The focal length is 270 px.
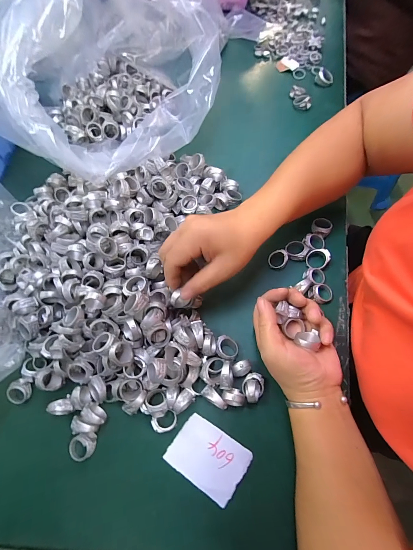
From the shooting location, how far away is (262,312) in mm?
260

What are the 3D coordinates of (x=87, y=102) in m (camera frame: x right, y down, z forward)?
(-0.199, -0.287, 0.491)

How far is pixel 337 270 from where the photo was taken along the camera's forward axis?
1.140 ft

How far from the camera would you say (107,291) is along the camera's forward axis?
308 millimetres

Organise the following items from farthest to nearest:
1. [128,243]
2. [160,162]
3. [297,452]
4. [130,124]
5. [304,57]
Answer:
1. [304,57]
2. [130,124]
3. [160,162]
4. [128,243]
5. [297,452]

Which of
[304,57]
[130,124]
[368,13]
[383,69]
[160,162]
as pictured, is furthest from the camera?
[383,69]

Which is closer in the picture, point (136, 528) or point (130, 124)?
point (136, 528)

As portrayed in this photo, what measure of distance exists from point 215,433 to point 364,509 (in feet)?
0.468

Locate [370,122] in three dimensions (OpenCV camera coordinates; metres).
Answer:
(0.172, -0.158, 0.290)

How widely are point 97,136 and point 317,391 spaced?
0.476 metres

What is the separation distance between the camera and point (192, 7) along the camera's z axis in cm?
37.6

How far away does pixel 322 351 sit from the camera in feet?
0.862

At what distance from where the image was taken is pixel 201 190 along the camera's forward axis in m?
0.400

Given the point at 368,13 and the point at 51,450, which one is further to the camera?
the point at 368,13

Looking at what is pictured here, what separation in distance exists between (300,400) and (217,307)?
0.145 metres

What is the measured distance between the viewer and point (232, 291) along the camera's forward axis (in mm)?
350

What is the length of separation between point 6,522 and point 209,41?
0.601 metres

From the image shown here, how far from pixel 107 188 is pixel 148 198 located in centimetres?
5.5

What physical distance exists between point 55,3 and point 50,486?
0.505 metres

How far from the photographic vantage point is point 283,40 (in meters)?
0.542

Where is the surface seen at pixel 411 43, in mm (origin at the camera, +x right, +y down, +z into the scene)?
(507, -567, 696)

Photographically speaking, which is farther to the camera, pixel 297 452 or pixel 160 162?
pixel 160 162

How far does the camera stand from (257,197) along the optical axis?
0.315 m
